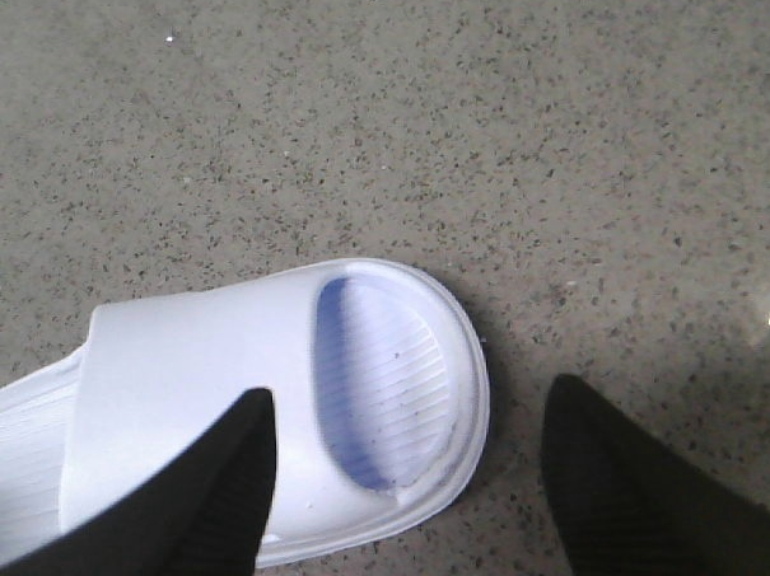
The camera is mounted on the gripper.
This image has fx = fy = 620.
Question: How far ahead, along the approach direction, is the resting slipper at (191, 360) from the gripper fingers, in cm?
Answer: 8 cm.

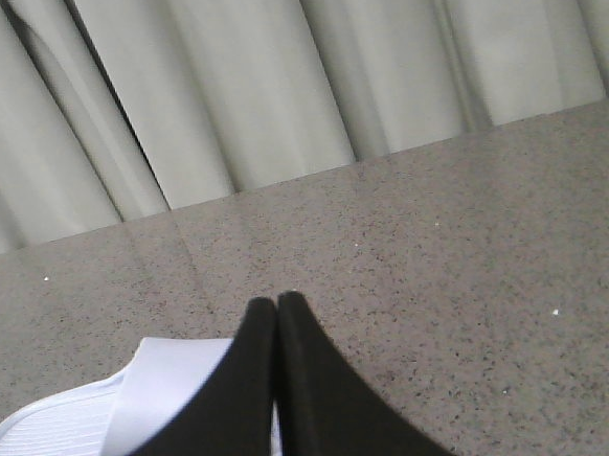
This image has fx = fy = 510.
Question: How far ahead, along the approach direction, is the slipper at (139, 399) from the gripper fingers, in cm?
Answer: 13 cm.

